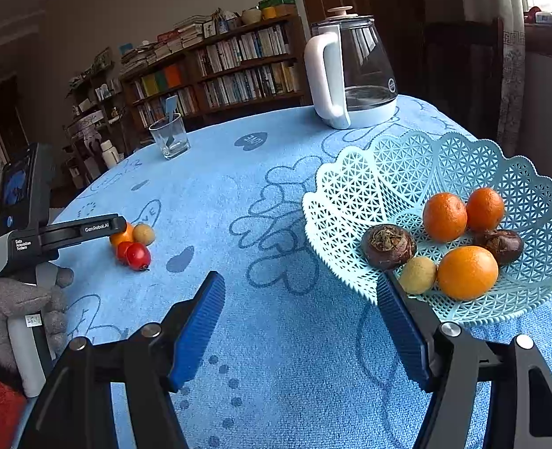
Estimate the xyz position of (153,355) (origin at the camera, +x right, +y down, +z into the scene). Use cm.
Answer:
(-3.8, 4.0, 7.0)

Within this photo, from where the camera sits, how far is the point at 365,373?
5.51 inches

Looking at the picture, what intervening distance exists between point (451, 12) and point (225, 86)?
155.3 cm

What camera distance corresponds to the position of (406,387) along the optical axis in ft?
0.41

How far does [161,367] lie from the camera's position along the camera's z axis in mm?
68

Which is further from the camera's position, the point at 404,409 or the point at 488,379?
the point at 404,409

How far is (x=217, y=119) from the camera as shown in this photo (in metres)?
1.97

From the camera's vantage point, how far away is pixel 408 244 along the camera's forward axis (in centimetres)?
18.1

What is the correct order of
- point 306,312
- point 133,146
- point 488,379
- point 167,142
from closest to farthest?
1. point 488,379
2. point 306,312
3. point 167,142
4. point 133,146

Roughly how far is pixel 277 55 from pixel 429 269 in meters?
1.76

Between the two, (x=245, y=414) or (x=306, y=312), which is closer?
(x=245, y=414)

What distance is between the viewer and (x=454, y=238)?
0.18 m

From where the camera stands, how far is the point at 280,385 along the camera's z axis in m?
0.15

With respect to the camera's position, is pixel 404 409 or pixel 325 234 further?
pixel 325 234

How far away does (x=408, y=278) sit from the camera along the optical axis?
163 millimetres

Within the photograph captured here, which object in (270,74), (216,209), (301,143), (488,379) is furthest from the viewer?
(270,74)

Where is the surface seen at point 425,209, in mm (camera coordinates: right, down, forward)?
(119, -11, 195)

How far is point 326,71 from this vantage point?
13.85 inches

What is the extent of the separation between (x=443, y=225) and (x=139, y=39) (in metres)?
2.62

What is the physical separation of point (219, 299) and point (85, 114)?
348.4 centimetres

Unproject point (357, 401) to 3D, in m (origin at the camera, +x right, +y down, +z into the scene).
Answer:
(0.044, 0.103, 0.127)

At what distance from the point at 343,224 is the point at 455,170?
13.5 centimetres

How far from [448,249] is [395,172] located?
0.10 metres
